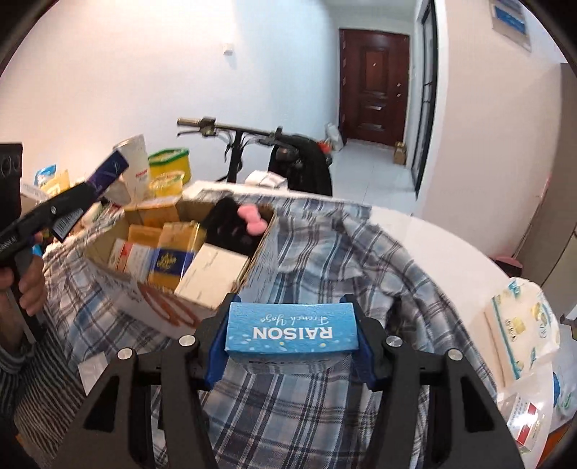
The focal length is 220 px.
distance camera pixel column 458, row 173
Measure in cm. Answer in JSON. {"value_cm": 99.8}
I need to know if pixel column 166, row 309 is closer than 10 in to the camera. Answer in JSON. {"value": true}
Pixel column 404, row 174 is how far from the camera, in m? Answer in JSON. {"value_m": 2.504}
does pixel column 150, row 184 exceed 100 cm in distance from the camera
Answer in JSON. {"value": false}
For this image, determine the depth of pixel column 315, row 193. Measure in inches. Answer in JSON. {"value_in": 46.5}
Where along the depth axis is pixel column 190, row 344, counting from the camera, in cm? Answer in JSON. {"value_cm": 7.2}
